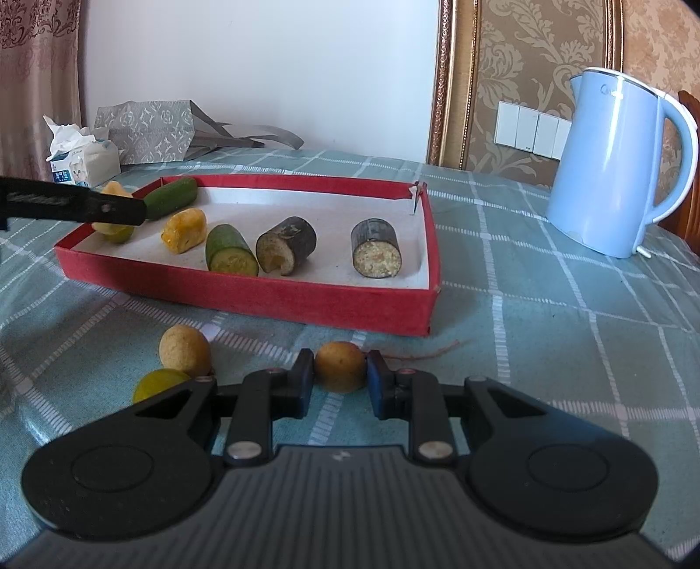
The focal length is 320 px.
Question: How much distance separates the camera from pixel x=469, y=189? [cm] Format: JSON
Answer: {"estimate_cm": 45.4}

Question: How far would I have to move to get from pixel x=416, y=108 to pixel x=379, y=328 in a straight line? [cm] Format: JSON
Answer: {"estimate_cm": 63.7}

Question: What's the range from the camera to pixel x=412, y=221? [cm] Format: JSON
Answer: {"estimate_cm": 32.3}

